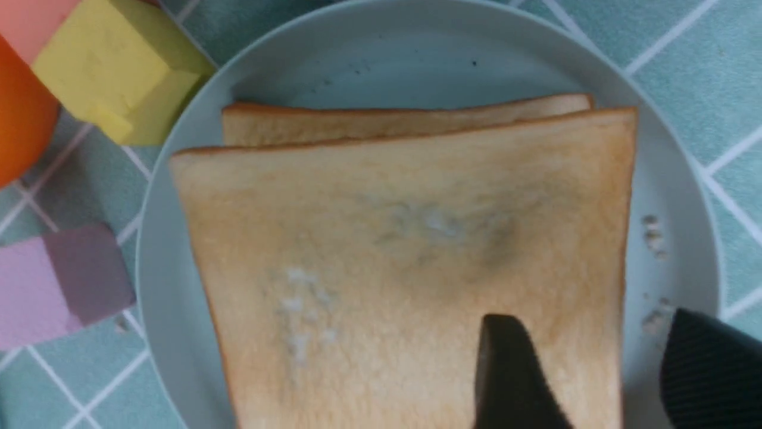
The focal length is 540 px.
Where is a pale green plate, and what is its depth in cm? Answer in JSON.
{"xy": [417, 59], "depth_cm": 17.5}
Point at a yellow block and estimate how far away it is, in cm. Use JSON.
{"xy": [119, 64], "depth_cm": 14.9}
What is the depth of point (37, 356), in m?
0.214
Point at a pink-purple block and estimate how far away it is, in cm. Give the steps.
Location: (59, 286)
Edge pixels: (41, 235), (70, 333)
Apparent size = √((70 - 41)² + (333 - 235)²) = 102 px
Physical size ≈ 3.3 cm
Depth = focal length · physical size / apparent size = 540 · 3.3 / 102 = 17.5 cm
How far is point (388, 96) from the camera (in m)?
0.184
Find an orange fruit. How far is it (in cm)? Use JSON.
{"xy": [18, 119], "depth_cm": 17.5}
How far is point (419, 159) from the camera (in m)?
0.139
